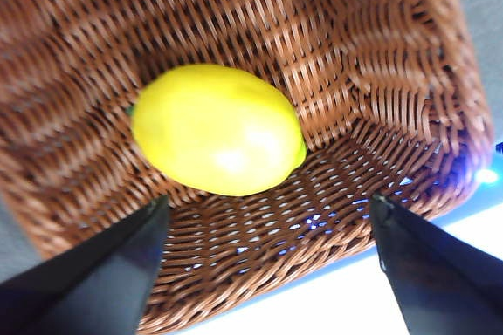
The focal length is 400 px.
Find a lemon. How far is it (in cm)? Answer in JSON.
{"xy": [217, 129], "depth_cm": 16.5}
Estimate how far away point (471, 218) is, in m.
0.26
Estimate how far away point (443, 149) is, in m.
0.18
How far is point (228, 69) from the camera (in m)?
0.18
